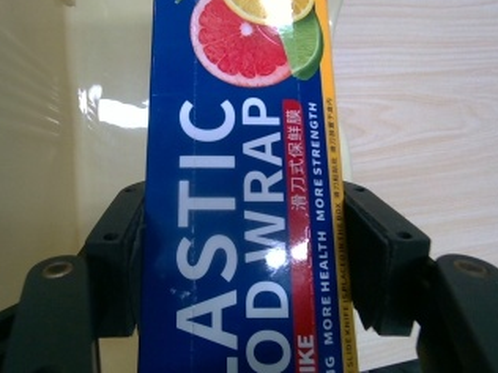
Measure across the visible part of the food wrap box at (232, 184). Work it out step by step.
Physical size ~ 5.0 cm
Edge pixels: (147, 184), (341, 184)
Apparent size = 341 - 147 = 194 px
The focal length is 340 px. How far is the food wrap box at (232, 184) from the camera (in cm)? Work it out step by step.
Distance from the camera = focal length * physical size / apparent size = 340 * 5.0 / 194 = 8.8 cm
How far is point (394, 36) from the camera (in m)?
0.327
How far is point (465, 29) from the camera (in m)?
0.339
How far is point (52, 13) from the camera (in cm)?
25.4
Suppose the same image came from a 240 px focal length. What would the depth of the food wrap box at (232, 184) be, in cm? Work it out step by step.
Distance from the camera = focal length * physical size / apparent size = 240 * 5.0 / 194 = 6.2 cm
